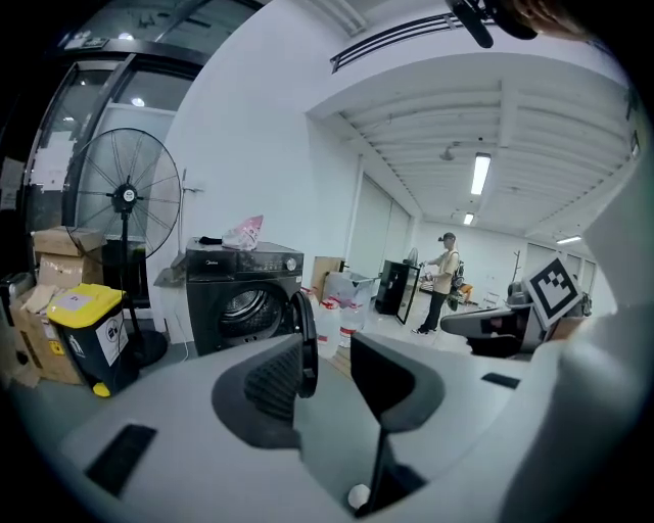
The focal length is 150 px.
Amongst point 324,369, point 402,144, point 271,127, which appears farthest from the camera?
point 402,144

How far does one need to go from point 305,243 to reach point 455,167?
2.84m

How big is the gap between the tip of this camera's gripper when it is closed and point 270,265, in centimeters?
69.4

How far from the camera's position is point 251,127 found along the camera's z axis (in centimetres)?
106.2

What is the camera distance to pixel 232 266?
0.61 meters

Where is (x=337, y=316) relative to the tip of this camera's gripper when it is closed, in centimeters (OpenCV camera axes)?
(8.6, 42.3, 118.0)

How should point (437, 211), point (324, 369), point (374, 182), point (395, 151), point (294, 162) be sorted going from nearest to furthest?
1. point (324, 369)
2. point (294, 162)
3. point (395, 151)
4. point (374, 182)
5. point (437, 211)

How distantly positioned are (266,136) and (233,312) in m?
1.60

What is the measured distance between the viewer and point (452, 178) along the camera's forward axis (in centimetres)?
233.5

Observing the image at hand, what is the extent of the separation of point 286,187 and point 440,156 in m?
1.95

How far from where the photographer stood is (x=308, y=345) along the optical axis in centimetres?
47.7

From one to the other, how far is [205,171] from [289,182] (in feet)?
2.66

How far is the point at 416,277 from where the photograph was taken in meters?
2.64

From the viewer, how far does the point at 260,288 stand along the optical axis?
0.73 metres

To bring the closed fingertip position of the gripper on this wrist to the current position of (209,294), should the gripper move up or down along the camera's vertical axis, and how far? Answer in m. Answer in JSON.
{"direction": "down", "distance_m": 0.091}

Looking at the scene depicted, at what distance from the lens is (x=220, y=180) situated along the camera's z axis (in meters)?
1.04

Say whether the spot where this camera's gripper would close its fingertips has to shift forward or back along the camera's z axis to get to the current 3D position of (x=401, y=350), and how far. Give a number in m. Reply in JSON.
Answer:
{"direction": "back", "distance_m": 0.049}

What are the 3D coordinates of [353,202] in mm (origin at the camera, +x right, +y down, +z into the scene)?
(414, -927, 2331)

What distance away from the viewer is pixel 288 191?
4.987ft

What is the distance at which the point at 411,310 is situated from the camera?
3.21 m

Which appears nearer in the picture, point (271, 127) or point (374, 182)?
point (271, 127)

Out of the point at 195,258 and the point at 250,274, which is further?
the point at 250,274

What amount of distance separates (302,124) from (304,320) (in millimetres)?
1979

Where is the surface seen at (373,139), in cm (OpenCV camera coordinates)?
(73.5, -192.4, 200.5)

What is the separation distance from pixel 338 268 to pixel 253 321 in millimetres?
1484

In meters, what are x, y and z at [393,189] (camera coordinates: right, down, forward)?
(1.629, -1.748, 3.379)

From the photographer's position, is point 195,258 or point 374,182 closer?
point 195,258
